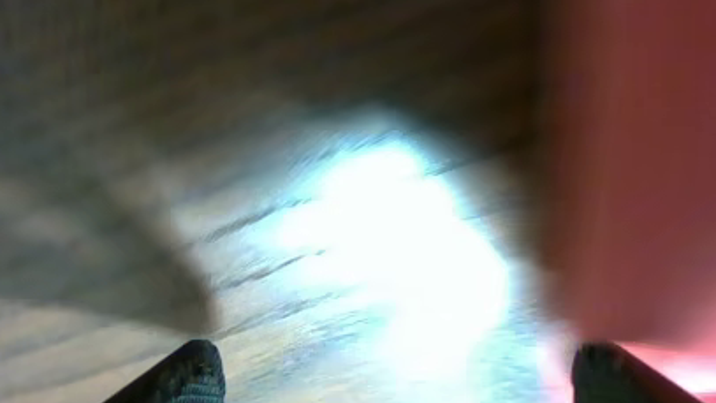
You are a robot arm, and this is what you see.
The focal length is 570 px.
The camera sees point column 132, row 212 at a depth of 84 millimeters.
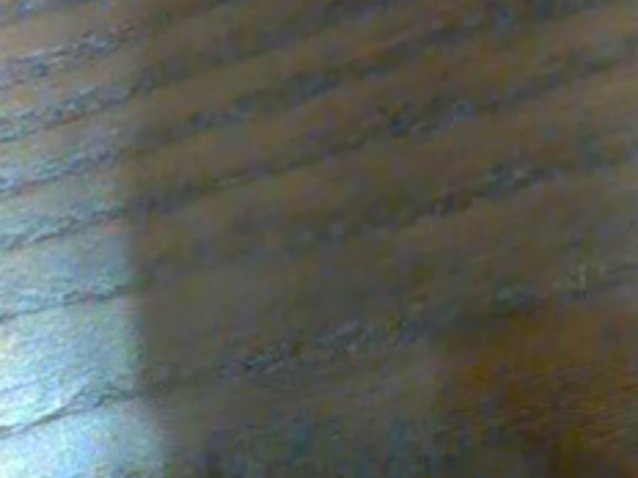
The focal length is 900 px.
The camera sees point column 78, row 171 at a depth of 90 millimeters.
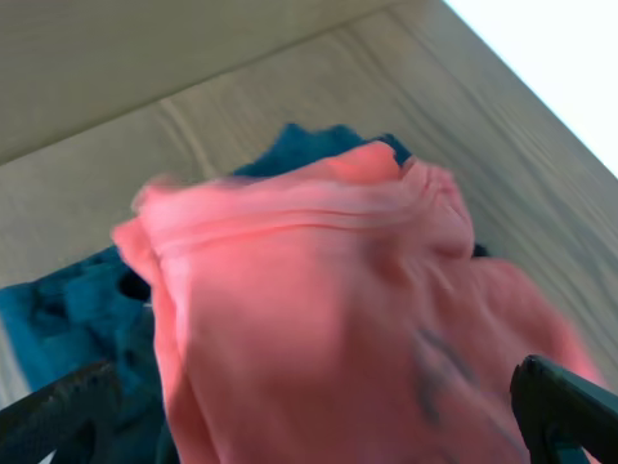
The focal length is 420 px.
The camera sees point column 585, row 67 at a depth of 405 millimeters.
